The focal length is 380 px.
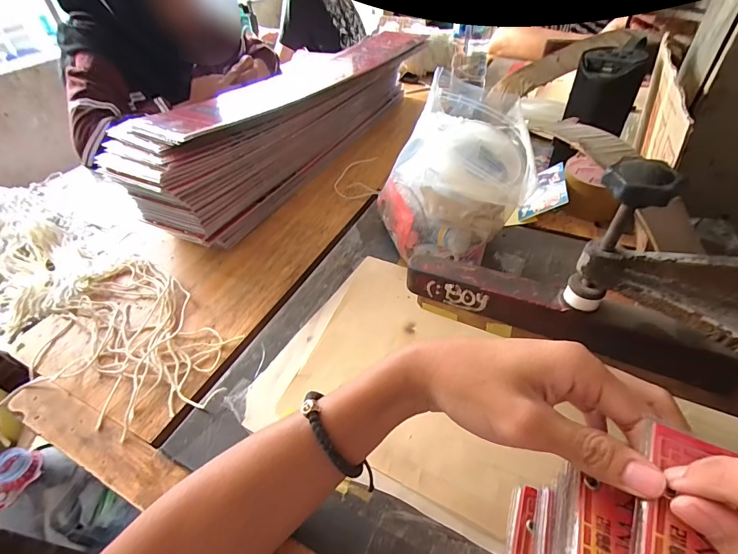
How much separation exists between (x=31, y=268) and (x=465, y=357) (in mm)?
552

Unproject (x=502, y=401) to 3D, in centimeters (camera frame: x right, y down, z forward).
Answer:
(6.6, 6.1, 18.6)

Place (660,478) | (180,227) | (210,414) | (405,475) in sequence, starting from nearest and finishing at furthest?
(660,478), (405,475), (210,414), (180,227)

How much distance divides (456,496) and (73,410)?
32.5cm

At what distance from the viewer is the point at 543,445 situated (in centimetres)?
17.8

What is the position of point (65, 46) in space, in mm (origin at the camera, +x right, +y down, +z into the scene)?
(-680, -516, 851)

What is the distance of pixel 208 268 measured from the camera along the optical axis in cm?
46.1

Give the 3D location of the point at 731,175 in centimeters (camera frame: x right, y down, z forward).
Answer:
(37.5, -10.5, 39.3)

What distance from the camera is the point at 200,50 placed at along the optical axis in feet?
3.758

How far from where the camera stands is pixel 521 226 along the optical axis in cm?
47.4

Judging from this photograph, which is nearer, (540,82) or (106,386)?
(106,386)

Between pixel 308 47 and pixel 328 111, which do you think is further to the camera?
pixel 308 47

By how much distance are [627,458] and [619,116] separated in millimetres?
462

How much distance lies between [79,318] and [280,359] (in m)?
0.236

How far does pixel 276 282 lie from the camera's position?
1.421 feet

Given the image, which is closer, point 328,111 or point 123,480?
point 123,480

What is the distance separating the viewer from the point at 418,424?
11.66 inches

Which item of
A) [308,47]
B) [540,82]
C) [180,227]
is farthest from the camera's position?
[308,47]

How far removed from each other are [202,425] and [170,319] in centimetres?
13.1

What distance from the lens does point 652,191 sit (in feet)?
0.617

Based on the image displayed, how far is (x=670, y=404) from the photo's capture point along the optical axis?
193 millimetres

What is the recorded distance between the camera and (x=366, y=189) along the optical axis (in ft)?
1.865

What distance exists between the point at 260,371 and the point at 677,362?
12.47 inches
